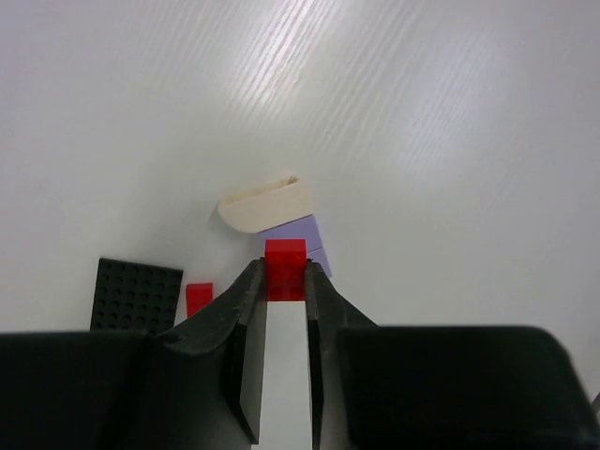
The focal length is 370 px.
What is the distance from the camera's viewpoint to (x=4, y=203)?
0.201m

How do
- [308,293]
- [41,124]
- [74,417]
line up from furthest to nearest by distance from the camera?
[41,124] > [308,293] > [74,417]

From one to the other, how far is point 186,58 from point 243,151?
5.8 cm

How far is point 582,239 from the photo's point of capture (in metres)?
0.273

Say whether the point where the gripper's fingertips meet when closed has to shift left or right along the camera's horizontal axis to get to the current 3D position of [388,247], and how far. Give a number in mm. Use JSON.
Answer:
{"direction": "right", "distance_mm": 64}

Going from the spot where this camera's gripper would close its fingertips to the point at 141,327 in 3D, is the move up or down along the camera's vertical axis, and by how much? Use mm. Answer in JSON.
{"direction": "down", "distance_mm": 45}

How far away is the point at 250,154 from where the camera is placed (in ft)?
0.716

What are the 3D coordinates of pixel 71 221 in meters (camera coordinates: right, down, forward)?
(-0.133, -0.002, 0.209)

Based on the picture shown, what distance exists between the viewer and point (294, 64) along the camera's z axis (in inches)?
8.31

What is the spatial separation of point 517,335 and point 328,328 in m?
0.050

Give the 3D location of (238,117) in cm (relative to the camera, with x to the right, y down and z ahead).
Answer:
(-3.8, -6.2, 21.2)

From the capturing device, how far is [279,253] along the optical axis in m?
0.141

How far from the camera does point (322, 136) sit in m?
0.223

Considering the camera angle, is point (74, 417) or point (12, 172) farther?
point (12, 172)

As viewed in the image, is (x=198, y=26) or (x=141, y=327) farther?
(x=141, y=327)

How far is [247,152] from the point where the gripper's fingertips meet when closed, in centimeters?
9.6

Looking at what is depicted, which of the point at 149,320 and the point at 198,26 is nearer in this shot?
the point at 198,26

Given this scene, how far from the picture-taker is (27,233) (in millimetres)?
207

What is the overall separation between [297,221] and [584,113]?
21.6 centimetres

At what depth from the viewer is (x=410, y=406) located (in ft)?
0.098

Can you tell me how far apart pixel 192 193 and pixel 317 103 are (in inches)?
3.59

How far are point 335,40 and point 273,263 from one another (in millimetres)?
144

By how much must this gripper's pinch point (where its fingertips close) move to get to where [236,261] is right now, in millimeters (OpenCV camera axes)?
(-35, 4, 82)

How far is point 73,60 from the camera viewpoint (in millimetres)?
192

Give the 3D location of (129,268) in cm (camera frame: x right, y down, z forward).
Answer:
(-10.4, 2.6, 22.0)

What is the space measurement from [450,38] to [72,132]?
0.744ft

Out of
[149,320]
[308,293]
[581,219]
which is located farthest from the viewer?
[581,219]
